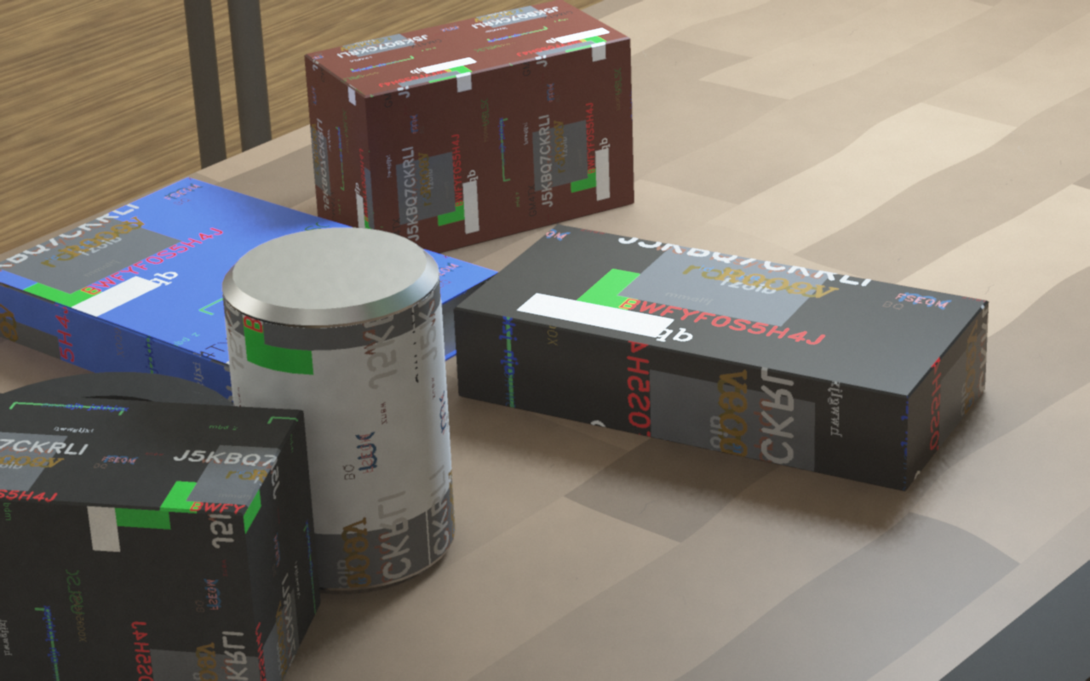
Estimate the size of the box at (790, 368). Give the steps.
Real size ≈ 20.5 cm
Opposite edges: (454, 308), (975, 401)
Apparent size = √((975 - 454)² + (401 - 308)²) = 529 px
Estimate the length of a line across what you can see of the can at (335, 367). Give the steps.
Real size ≈ 12.7 cm
Opposite edges: (327, 228), (350, 593)
Apparent size = √((350 - 327)² + (593 - 228)²) = 366 px
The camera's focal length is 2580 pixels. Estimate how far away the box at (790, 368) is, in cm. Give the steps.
Depth = focal length × real size / apparent size = 2580 × 20.5 / 529 = 100.0 cm
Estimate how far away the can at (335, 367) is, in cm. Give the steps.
Depth = focal length × real size / apparent size = 2580 × 12.7 / 366 = 89.5 cm
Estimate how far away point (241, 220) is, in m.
1.125
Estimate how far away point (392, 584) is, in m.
0.896
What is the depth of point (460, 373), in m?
1.020
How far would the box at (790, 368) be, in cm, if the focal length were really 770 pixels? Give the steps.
Depth = focal length × real size / apparent size = 770 × 20.5 / 529 = 29.8 cm
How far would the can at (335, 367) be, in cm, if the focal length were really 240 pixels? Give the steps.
Depth = focal length × real size / apparent size = 240 × 12.7 / 366 = 8.3 cm
